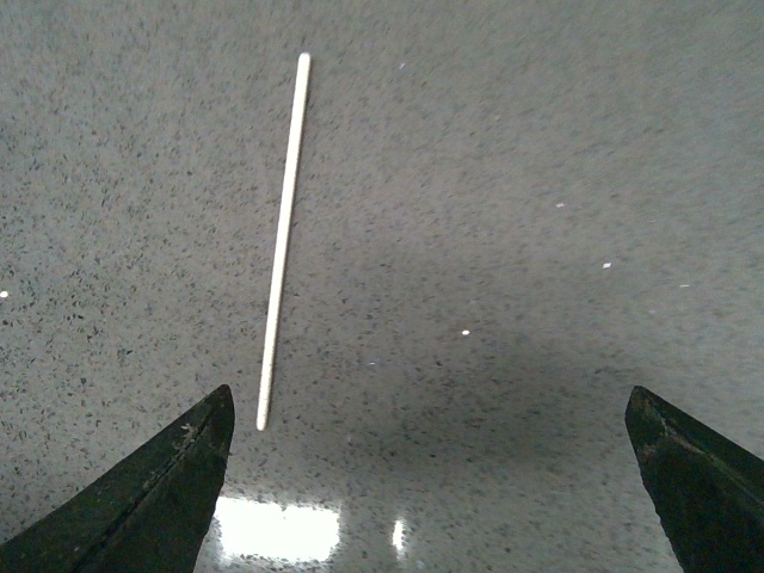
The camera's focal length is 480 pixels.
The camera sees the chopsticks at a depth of 27 cm.
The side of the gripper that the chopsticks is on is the left.
